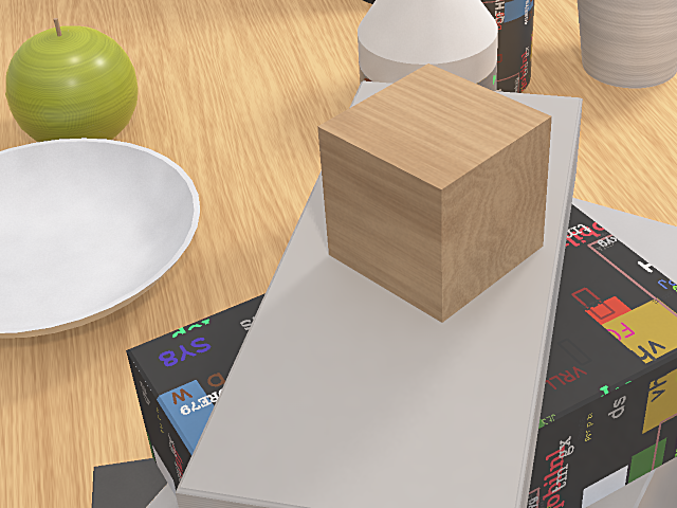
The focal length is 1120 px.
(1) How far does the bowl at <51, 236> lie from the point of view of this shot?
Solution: 592mm
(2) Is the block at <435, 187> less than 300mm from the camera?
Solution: yes
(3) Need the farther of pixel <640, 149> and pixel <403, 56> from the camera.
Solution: pixel <640, 149>
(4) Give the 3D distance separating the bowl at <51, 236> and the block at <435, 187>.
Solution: 414mm
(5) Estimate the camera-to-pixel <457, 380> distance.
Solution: 222mm
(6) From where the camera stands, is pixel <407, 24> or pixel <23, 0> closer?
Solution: pixel <407, 24>
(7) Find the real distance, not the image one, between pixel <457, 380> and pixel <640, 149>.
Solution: 440mm
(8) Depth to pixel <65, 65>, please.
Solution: 616mm
